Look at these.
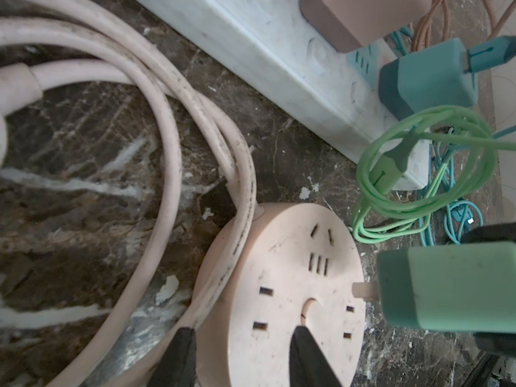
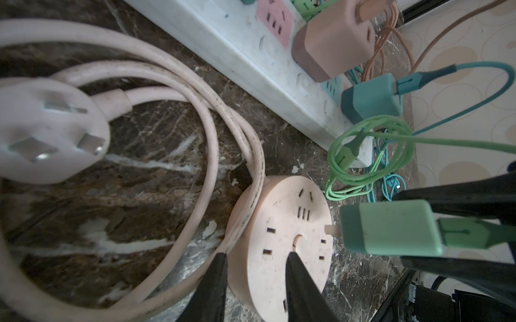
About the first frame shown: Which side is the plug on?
right
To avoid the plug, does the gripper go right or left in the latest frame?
left
